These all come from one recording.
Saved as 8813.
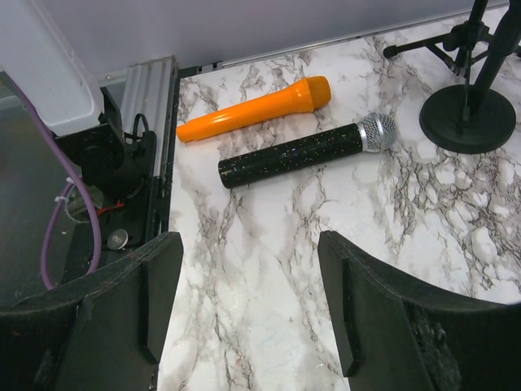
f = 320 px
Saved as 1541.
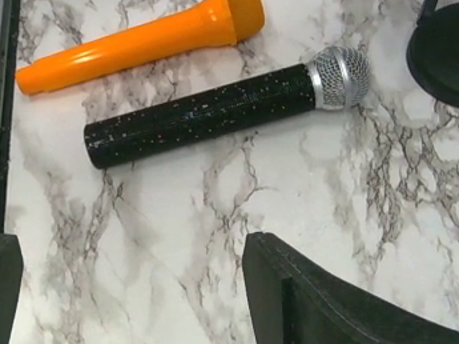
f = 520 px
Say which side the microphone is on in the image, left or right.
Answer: Right.
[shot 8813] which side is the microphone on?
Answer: Right.
